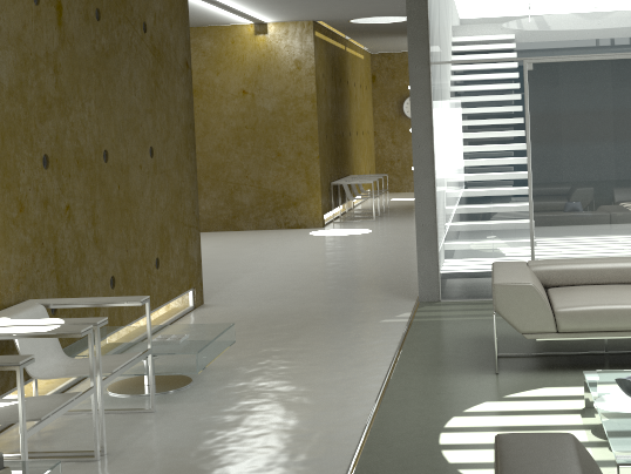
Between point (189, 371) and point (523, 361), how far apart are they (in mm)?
2147

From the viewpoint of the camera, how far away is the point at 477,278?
9185 millimetres

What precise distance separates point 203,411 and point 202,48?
37.2ft

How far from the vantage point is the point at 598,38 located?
878 cm

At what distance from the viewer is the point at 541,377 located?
20.8ft

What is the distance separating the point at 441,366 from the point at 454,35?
343 centimetres

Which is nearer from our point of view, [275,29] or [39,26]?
[39,26]

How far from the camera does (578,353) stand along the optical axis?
6875mm

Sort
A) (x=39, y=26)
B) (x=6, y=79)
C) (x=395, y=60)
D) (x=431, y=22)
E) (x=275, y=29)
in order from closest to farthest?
(x=6, y=79) → (x=39, y=26) → (x=431, y=22) → (x=275, y=29) → (x=395, y=60)

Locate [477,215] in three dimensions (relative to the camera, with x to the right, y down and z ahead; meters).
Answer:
(1.43, -0.19, 9.12)

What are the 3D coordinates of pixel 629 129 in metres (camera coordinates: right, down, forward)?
(2.71, -0.92, 8.78)

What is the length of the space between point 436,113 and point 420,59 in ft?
1.63

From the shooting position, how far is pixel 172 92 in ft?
29.8

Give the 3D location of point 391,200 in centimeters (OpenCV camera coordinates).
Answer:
(161, -79, 2207)

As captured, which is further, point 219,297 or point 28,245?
point 219,297

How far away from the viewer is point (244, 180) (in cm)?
1677

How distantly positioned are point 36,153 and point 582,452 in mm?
4221

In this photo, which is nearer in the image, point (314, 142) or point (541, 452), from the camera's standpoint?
point (541, 452)

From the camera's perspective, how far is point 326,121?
57.0 feet

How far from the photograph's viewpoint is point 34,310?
5905mm

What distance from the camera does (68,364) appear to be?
588 centimetres

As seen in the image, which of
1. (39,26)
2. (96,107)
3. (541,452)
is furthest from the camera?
(96,107)

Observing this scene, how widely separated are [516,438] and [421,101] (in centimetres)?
609
